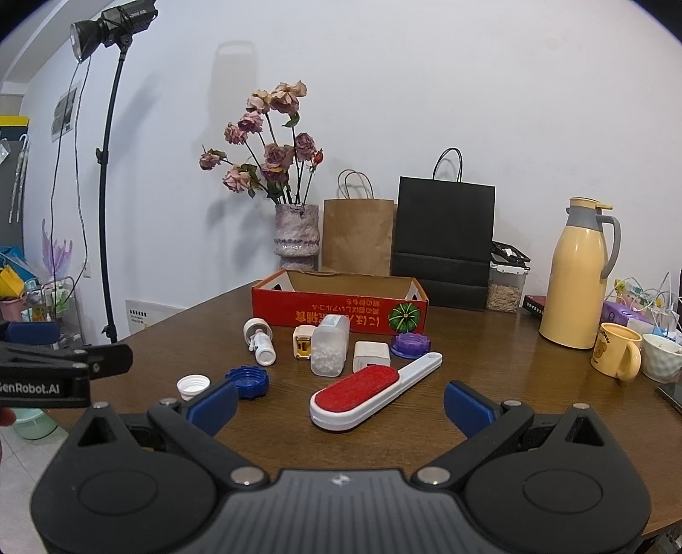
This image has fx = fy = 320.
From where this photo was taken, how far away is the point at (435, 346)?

53.9 centimeters.

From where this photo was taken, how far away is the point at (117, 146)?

105.9 centimeters.

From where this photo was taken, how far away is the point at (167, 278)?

115.0 centimeters.

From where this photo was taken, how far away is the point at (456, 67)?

70.2 centimeters.

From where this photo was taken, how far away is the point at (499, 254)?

74.6 centimeters.

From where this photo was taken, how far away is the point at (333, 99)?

82.5 centimeters.

